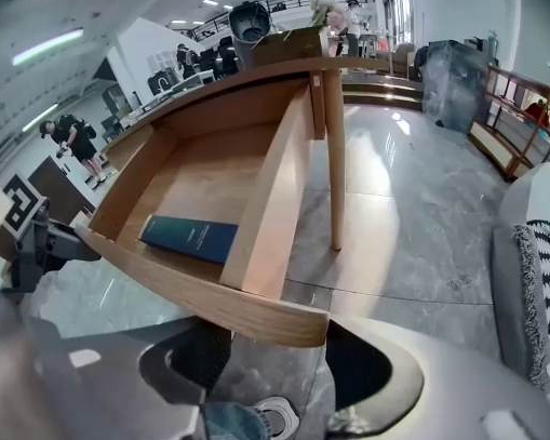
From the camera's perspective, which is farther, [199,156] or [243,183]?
[199,156]

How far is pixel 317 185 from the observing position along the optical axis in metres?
0.683

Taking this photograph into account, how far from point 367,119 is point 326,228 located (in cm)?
125.3

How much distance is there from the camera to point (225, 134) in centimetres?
30.3

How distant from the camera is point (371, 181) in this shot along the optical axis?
2.084ft

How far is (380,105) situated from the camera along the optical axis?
1438 mm

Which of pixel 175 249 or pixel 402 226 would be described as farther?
pixel 402 226

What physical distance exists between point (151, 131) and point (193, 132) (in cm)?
9.7

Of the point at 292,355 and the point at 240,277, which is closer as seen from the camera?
the point at 240,277

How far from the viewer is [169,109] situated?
233mm

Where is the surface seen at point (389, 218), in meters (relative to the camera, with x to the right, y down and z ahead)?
(0.392, -0.009, 0.489)

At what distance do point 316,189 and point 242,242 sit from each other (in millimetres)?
625

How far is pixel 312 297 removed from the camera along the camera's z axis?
38.4 centimetres

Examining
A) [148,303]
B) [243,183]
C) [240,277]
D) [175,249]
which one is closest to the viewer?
[240,277]

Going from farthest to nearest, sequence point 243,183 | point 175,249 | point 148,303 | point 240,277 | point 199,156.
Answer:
point 148,303 > point 199,156 > point 243,183 > point 175,249 > point 240,277

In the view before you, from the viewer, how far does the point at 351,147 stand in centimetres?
85.7

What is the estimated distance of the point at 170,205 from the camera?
0.784 ft

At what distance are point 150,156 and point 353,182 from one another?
0.703 metres

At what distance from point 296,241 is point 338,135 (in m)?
0.335

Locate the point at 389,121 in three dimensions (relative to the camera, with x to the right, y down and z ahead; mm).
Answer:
(943, -838, 1086)

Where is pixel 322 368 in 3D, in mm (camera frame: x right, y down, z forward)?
(105, 324, 267)

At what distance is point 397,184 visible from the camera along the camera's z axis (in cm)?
59.1

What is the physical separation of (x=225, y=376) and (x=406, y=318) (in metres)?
0.468
